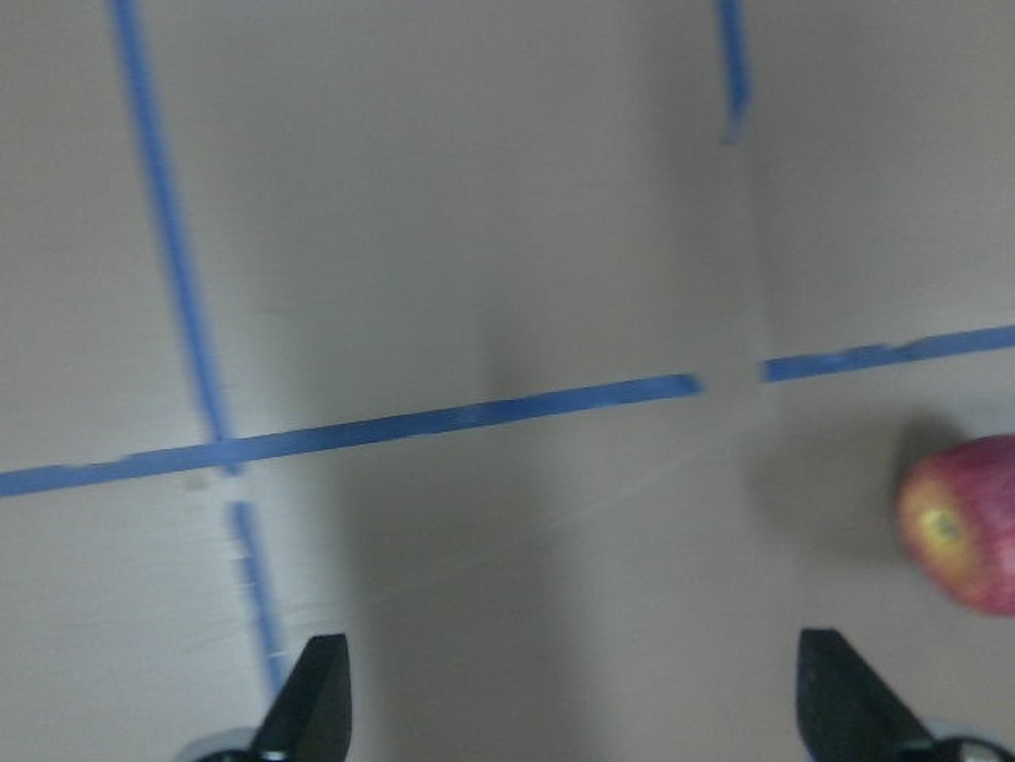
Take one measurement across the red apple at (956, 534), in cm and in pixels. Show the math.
Physical size ≈ 6.2 cm
Edge pixels: (956, 448), (956, 599)
Apparent size = 599 − 448 = 151 px
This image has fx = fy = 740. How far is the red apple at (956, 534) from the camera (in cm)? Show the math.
Distance from the camera = focal length × physical size / apparent size = 740 × 6.2 / 151 = 30.4 cm
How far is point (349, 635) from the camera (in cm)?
32.4
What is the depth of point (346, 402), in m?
0.313
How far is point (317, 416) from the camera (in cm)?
31.3
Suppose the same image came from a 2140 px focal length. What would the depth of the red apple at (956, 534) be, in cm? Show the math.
Distance from the camera = focal length × physical size / apparent size = 2140 × 6.2 / 151 = 87.9 cm
